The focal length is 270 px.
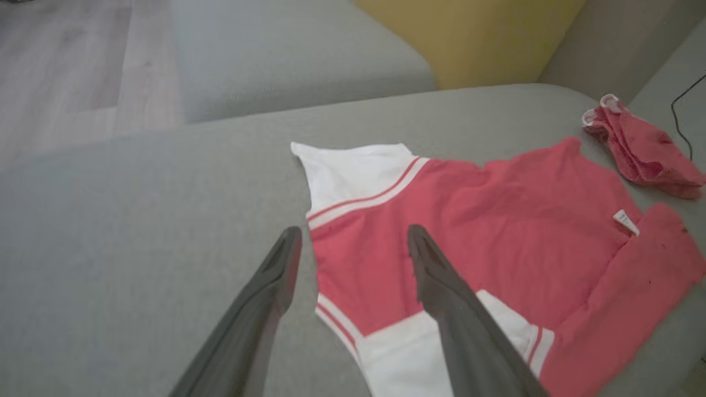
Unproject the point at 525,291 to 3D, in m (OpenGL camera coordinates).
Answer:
(0.155, -0.073, -0.238)

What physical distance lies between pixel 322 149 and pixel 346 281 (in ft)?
0.556

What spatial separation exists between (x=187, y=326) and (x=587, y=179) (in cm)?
47.5

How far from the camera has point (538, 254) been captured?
26.3 centimetres

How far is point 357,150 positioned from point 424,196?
0.101 meters

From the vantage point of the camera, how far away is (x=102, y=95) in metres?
0.963

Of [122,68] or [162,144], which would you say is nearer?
[162,144]

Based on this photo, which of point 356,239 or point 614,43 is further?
point 614,43

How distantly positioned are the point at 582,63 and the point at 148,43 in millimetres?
1752

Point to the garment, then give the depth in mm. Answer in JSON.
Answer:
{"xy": [496, 221], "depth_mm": 277}

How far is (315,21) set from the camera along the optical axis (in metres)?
0.646

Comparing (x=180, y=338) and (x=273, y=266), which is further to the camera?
(x=180, y=338)

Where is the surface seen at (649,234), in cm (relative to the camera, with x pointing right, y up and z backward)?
(34.8, -2.8, -30.0)

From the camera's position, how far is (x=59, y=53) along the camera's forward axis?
3.687 ft

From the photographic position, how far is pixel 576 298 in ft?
0.792

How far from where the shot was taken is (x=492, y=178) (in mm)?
299

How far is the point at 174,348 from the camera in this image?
18.0 cm

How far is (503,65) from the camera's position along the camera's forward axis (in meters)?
0.643
